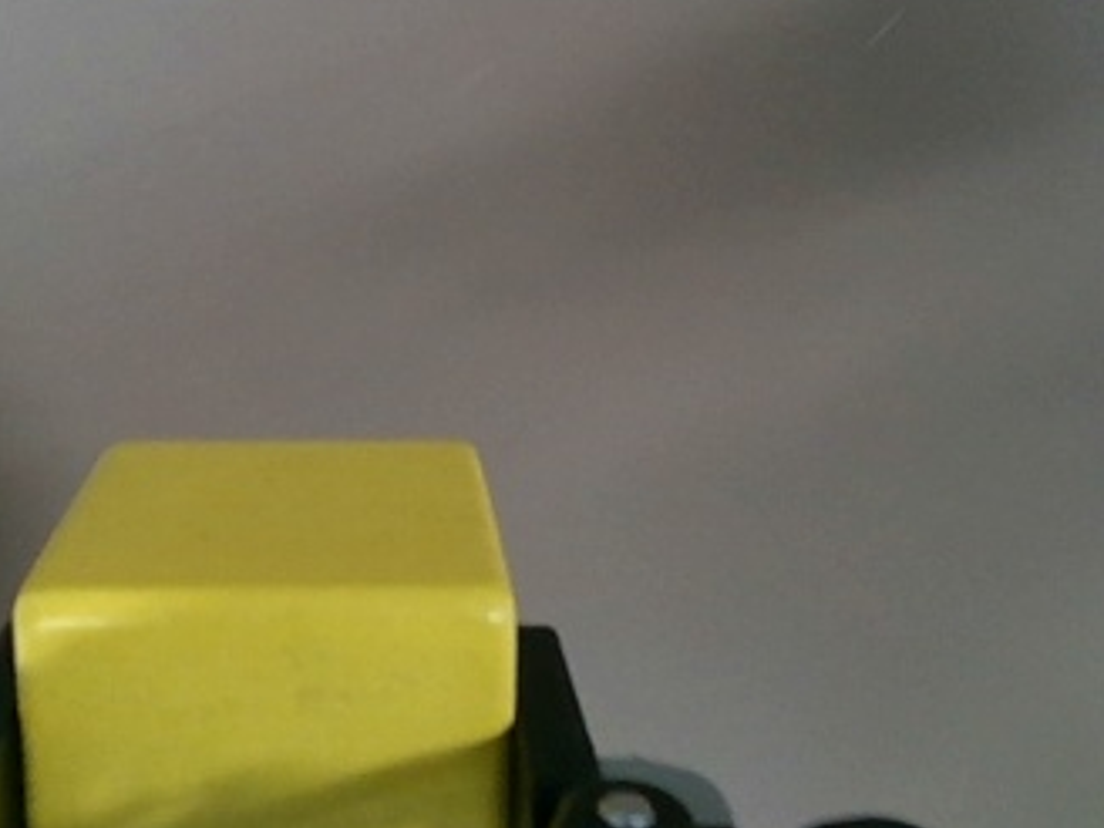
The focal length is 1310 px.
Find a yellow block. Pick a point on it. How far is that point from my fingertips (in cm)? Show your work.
Where the fingertips would meet: at (289, 698), depth ≈ 16.4 cm
Yellow block: at (267, 631), depth ≈ 13.4 cm
Ahead = object depth − fingertip depth = 13.4 − 16.4 = -3.0 cm
Right of the fingertips ≈ 0.0 cm
Down from the fingertips ≈ -1.8 cm
Total distance = √(ahead² + right² + down²) = √((-3.0)² + 0.0² + (-1.8)²) = 3.5 cm
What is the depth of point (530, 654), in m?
0.14
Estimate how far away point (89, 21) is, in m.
0.41
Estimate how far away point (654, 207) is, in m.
0.43
